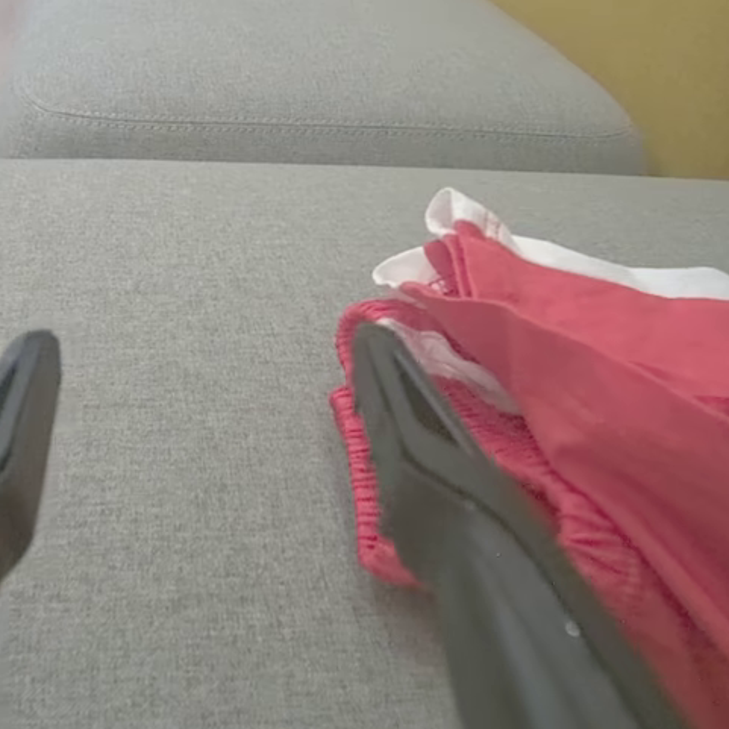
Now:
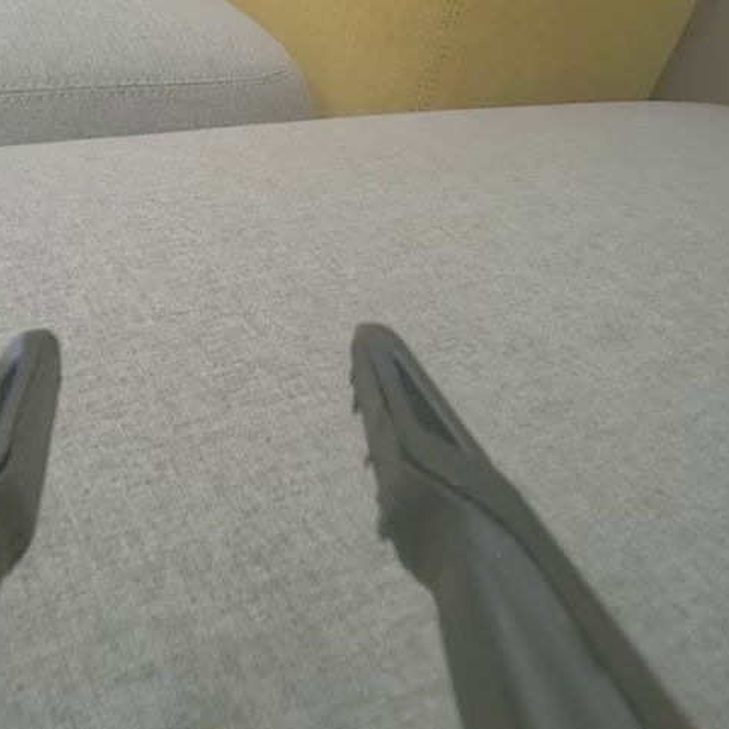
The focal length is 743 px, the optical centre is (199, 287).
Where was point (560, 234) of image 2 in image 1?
out of view
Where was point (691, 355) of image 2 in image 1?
out of view
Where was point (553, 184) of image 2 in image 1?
out of view
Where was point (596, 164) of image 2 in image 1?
out of view
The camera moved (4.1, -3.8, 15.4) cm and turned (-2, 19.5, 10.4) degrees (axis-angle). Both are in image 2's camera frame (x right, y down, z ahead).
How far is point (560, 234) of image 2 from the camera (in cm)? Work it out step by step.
In image 1: out of view, so can't triangulate
Depth by eye ≈ 26.1 cm
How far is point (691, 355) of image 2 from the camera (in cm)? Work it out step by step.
In image 1: out of view, so can't triangulate
Depth by eye ≈ 20.8 cm
